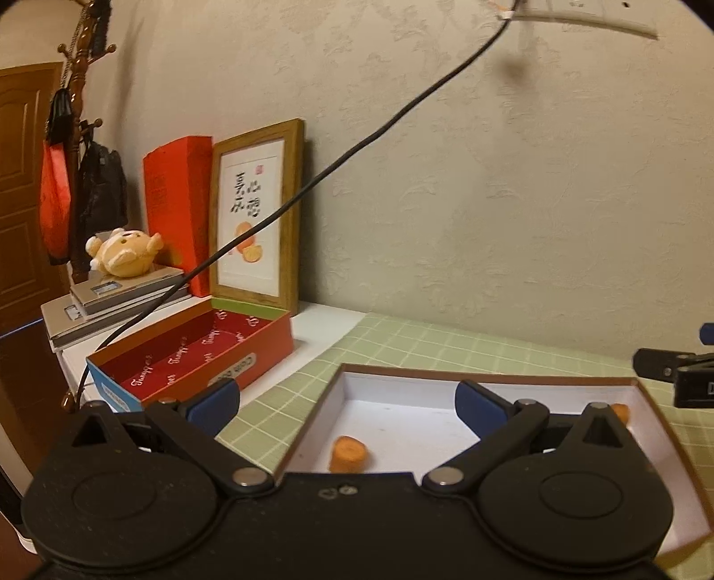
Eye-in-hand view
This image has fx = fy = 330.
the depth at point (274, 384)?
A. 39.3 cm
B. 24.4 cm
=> A. 39.3 cm
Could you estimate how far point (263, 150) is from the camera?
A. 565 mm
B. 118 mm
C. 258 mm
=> A. 565 mm
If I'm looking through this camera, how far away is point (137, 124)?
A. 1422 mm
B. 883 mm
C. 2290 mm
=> B. 883 mm
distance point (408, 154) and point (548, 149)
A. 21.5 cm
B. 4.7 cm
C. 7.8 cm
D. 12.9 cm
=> A. 21.5 cm
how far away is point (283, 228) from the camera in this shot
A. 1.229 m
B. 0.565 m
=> B. 0.565 m
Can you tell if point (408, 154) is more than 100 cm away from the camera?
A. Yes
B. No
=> B. No
